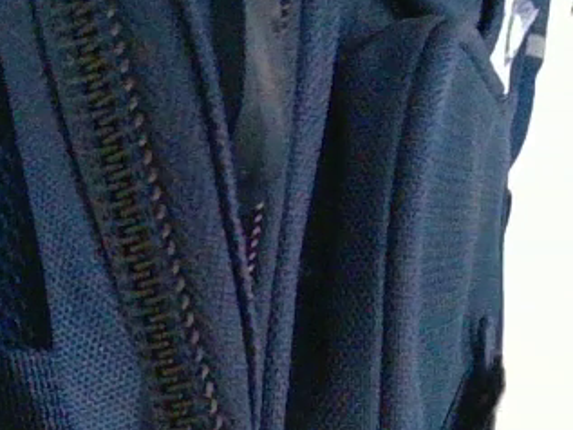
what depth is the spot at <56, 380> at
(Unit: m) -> Depth: 0.093 meters.
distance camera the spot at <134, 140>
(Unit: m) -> It's about 0.062 meters away.
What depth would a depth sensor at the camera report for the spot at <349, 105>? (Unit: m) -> 0.149 meters from the camera.
